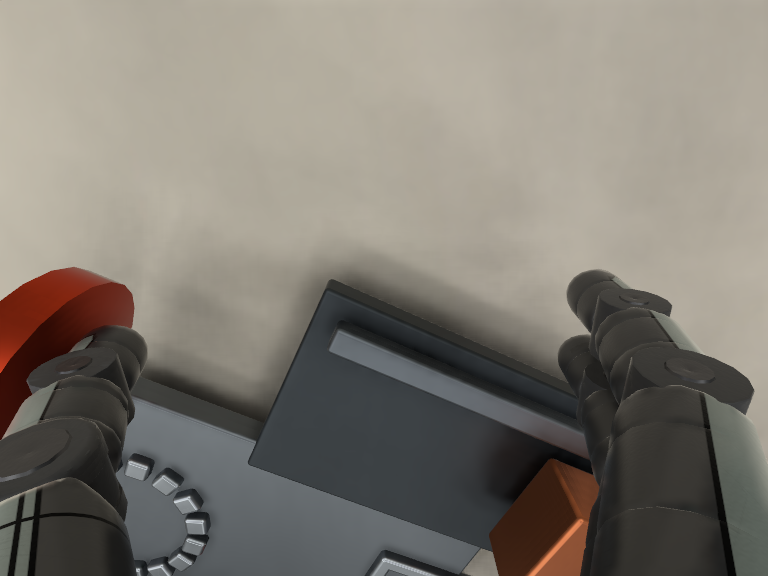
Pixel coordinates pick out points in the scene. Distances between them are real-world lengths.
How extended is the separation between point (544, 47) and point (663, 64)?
0.146 ft

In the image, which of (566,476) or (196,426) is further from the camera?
(196,426)

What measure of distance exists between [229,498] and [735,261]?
10.14 inches

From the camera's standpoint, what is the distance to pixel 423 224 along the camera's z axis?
168 millimetres

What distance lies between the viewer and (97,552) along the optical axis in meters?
0.056

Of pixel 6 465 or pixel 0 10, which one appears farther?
pixel 0 10

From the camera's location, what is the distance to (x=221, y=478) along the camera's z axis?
0.631 feet

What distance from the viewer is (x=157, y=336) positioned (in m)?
0.189

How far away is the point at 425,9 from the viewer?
140 mm

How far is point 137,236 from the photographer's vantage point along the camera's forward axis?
17.1 centimetres

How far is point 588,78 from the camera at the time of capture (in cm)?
14.7

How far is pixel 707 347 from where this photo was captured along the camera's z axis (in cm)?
18.7

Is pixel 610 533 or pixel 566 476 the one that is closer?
pixel 610 533

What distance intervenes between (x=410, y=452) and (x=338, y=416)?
0.038m

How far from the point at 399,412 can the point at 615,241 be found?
119 mm

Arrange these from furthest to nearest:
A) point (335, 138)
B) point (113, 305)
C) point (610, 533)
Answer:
point (335, 138) → point (113, 305) → point (610, 533)

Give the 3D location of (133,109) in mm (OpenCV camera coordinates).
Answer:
(-97, -69, 153)

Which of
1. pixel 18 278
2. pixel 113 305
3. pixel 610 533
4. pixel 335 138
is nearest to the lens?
pixel 610 533

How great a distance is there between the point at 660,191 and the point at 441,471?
0.507 ft

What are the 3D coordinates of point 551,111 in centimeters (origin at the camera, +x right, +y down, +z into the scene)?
(6.4, -6.7, 15.2)

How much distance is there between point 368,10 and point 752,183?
165 millimetres

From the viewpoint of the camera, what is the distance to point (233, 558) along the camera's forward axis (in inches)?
8.36

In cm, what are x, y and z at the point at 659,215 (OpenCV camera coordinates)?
(11.5, -3.0, 16.5)
